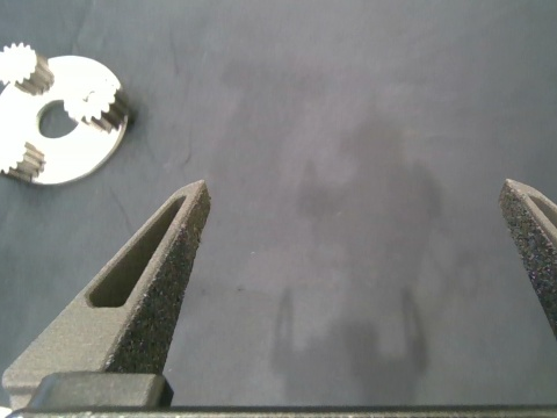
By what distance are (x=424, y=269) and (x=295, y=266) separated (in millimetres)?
115

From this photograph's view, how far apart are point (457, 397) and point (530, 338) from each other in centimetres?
8.0

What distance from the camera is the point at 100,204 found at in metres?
0.386

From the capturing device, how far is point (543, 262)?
0.306ft

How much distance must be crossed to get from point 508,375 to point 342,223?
0.188 m

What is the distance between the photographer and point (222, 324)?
338 millimetres

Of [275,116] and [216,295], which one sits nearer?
[216,295]

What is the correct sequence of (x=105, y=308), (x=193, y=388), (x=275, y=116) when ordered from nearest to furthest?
1. (x=105, y=308)
2. (x=193, y=388)
3. (x=275, y=116)

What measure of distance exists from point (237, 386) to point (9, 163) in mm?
287

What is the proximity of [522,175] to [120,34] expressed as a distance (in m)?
0.448

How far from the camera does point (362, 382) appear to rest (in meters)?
0.308

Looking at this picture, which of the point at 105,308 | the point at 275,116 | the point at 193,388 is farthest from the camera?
the point at 275,116

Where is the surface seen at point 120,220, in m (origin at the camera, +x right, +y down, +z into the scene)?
(-0.150, 0.011, 0.379)

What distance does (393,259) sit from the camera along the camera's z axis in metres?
0.329

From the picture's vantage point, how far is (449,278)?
318mm

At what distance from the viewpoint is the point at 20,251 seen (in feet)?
1.264

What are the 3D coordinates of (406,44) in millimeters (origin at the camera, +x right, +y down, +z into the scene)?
(134, -173, 382)

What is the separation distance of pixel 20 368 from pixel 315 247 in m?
0.284

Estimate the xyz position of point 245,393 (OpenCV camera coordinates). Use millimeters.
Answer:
(-27, 155, 320)

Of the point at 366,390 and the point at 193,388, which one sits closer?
the point at 366,390

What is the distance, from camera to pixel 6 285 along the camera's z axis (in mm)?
378

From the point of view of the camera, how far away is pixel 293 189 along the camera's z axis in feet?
1.181

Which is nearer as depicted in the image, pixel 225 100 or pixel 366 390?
pixel 366 390
